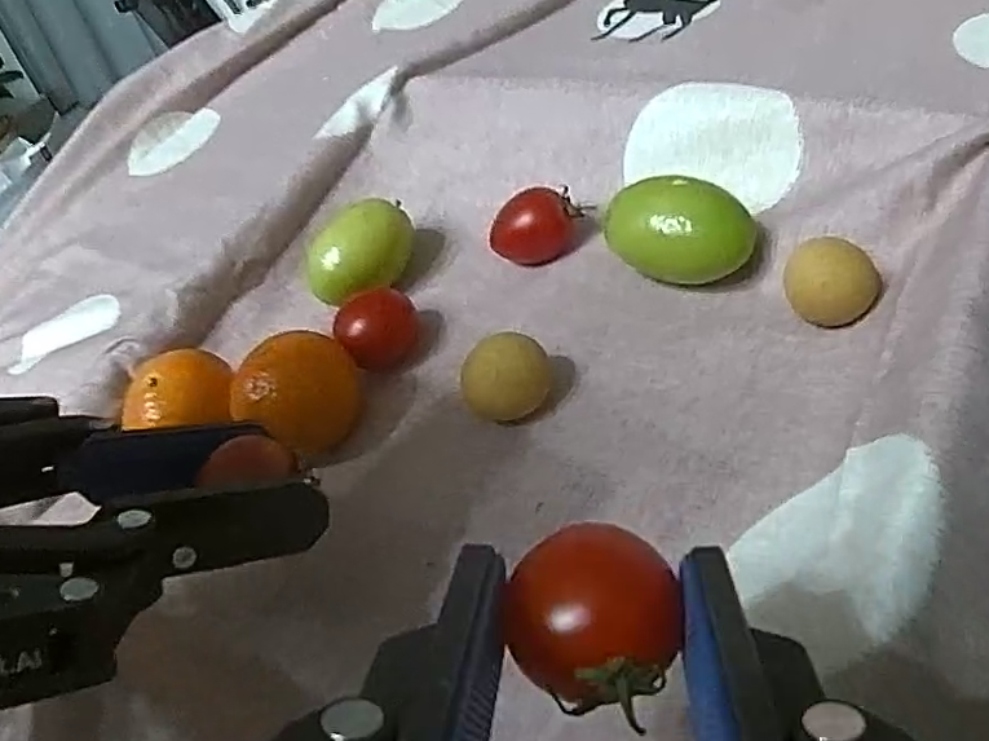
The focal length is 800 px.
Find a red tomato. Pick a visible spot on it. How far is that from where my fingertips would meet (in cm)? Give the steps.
Where the fingertips would meet: pixel (606, 591), depth ≈ 12.9 cm
Red tomato: pixel (591, 609), depth ≈ 10.6 cm
Forward = object depth - fingertip depth = 10.6 - 12.9 = -2.3 cm
Right of the fingertips ≈ -0.2 cm
Down from the fingertips ≈ -0.4 cm
Total distance = √(forward² + right² + down²) = √((-2.3)² + (-0.2)² + (-0.4)²) = 2.3 cm
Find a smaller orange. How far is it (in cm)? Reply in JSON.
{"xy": [296, 382], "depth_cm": 23.3}
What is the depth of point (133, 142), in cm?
45.8
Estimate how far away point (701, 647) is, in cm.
9.7
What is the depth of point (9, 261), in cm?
41.8
